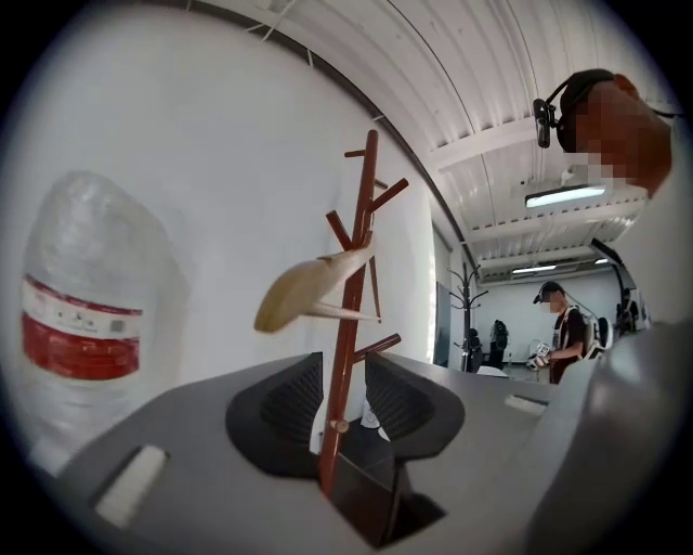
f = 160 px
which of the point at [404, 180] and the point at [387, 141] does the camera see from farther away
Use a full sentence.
In this photo, of the point at [404, 180] and the point at [387, 141], the more distant one is the point at [387, 141].

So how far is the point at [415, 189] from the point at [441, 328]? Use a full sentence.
Going straight from the point at [415, 189] to the point at [441, 328] covers 182.8 cm.

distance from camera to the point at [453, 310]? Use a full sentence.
The image puts the point at [453, 310] at a depth of 247.1 cm.

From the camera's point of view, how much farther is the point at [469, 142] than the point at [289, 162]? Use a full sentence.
From the viewpoint, the point at [469, 142] is farther than the point at [289, 162] by approximately 54.8 cm.

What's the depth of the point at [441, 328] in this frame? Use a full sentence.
From the lens, the point at [441, 328] is about 203.9 cm away.

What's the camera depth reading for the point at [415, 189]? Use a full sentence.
Measured from the camera, the point at [415, 189] is 131.6 cm away.

